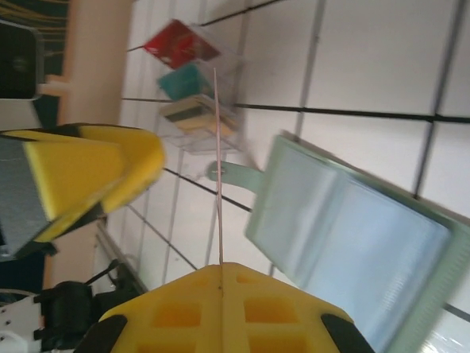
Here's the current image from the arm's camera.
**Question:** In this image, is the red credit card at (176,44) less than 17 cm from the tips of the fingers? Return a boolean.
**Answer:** False

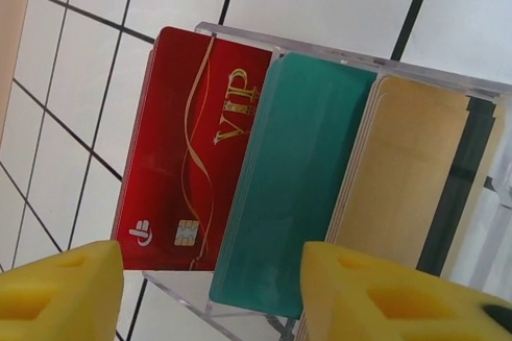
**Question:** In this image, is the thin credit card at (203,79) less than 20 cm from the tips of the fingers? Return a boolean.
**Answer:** True

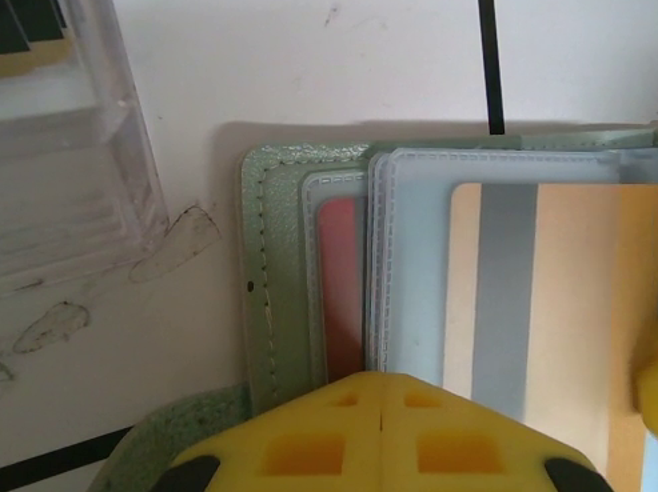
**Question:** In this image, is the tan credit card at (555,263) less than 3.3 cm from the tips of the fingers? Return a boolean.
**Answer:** False

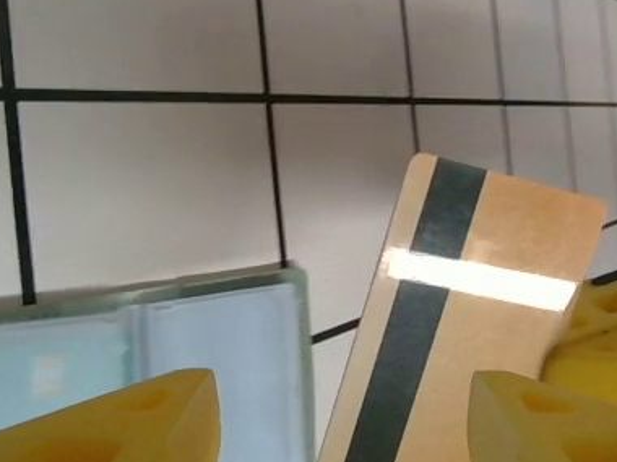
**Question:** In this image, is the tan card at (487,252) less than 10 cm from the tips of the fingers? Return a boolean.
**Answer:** True

